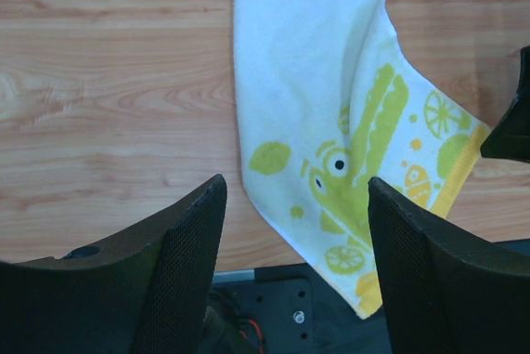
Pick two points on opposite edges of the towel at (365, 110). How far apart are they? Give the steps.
Actual span ~ 22.8 cm
Edge pixels: (237, 119), (458, 105)
Apparent span = sqrt((458 - 237)**2 + (119 - 105)**2) = 221 px
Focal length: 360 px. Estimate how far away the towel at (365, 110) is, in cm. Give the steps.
Depth = focal length * actual span / apparent span = 360 * 22.8 / 221 = 37.1 cm
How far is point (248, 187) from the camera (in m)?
0.35
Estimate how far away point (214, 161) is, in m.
0.34
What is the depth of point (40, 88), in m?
0.32
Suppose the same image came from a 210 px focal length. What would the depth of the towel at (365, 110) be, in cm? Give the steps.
Depth = focal length * actual span / apparent span = 210 * 22.8 / 221 = 21.7 cm
